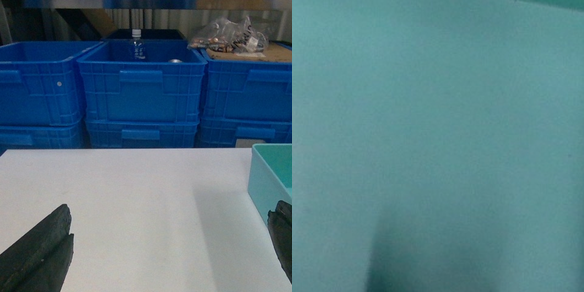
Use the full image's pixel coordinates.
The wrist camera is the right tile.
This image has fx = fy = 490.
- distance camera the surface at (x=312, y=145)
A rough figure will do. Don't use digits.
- One hundred forty-four millimetres.
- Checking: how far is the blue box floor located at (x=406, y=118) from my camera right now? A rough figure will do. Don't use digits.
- One hundred forty-six millimetres.
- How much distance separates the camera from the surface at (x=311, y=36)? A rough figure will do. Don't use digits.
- One hundred forty-eight millimetres.
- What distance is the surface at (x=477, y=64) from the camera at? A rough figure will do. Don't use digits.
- One hundred forty-eight millimetres.
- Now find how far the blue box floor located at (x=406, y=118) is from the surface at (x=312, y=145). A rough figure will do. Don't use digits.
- Twenty-eight millimetres.
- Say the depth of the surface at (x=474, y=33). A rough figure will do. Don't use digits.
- One hundred forty-nine millimetres.
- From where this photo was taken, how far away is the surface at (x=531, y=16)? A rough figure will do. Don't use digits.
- One hundred fifty millimetres.
